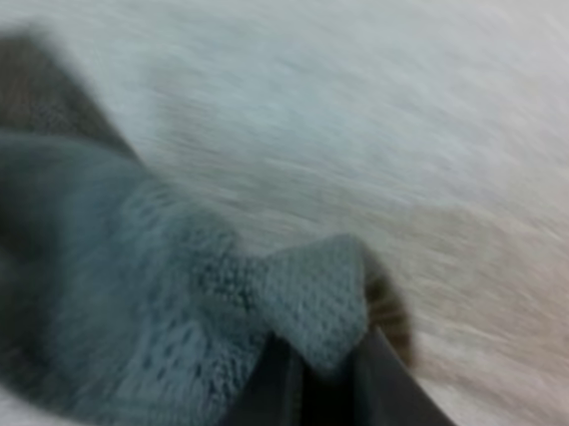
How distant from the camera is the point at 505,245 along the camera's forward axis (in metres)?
0.342

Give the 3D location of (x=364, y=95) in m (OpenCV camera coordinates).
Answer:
(0.049, -0.072, 0.371)

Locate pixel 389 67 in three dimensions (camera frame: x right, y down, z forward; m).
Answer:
(0.064, -0.088, 0.371)

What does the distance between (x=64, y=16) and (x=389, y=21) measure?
0.701ft

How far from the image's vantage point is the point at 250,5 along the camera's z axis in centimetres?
39.2

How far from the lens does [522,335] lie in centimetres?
33.2

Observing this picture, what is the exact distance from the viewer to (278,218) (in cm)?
36.6

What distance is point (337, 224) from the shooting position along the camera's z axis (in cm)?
36.0

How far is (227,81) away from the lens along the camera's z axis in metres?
0.386

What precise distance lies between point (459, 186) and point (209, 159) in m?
0.152

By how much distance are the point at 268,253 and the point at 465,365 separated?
12.8cm

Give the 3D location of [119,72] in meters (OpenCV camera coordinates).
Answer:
(-0.107, -0.091, 0.399)

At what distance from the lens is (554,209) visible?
0.341 m

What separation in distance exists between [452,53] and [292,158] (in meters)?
0.114

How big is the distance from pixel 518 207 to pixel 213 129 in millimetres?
188

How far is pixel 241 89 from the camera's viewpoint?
1.260 feet

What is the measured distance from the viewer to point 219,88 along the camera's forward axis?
38.6cm

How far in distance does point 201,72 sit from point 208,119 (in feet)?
0.103
